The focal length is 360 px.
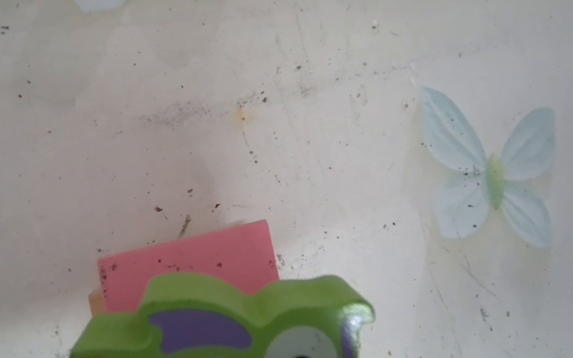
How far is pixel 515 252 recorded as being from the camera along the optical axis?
0.776ft

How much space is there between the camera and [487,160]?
0.791ft

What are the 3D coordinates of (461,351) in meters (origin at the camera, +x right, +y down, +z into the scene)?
(0.092, 0.088, 0.210)

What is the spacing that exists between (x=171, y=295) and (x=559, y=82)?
29.9 centimetres

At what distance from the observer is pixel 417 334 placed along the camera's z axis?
201mm

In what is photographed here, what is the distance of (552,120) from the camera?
26.9 cm

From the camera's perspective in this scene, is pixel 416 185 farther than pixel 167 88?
Yes

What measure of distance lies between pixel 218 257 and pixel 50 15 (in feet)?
0.43

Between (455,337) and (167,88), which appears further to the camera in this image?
(455,337)

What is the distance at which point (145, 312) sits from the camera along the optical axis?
0.07m

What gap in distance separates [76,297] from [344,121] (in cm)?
15.6

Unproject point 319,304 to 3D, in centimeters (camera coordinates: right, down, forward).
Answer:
(0.7, 2.7, 8.4)

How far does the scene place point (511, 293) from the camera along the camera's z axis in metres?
0.23

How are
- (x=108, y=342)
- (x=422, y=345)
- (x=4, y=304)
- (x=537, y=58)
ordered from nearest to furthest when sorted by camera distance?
(x=108, y=342) < (x=4, y=304) < (x=422, y=345) < (x=537, y=58)

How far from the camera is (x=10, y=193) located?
0.14 metres

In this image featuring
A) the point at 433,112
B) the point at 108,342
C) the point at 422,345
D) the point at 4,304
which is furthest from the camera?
the point at 433,112

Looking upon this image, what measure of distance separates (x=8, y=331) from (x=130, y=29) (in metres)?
0.14

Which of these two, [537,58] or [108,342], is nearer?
[108,342]

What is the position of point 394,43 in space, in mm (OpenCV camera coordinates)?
(61, -74, 229)

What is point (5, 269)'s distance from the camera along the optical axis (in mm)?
130

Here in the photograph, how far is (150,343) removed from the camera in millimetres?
73

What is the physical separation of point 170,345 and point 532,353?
0.23 meters

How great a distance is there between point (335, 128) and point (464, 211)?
0.09 meters
